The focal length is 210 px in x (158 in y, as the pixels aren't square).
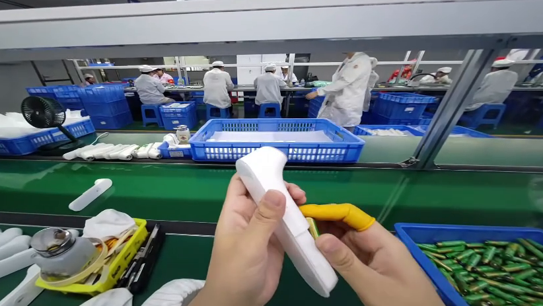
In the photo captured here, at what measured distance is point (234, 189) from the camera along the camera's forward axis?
0.184 metres

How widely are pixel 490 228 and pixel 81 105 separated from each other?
4.925 meters

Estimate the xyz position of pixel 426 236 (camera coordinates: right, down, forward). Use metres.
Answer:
(0.278, 0.203, 0.437)

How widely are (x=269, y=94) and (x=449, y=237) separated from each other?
10.862 ft

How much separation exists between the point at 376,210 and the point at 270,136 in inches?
24.56

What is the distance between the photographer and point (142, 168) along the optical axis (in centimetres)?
75.6

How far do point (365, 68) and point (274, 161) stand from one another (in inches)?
90.83

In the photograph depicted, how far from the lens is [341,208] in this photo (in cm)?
18.3

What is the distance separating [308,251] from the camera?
15.4cm

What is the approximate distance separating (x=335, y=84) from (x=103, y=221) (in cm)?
216.8

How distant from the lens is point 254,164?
162 mm

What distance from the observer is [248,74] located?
4.484 m

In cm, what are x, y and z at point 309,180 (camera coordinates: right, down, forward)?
(13.9, 14.1, 83.6)

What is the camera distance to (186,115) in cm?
327.9

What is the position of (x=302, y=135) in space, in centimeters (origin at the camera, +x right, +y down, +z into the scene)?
(14.1, -11.2, 102.3)

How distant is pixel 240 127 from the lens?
1066 mm

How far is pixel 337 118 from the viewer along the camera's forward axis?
2.400 meters
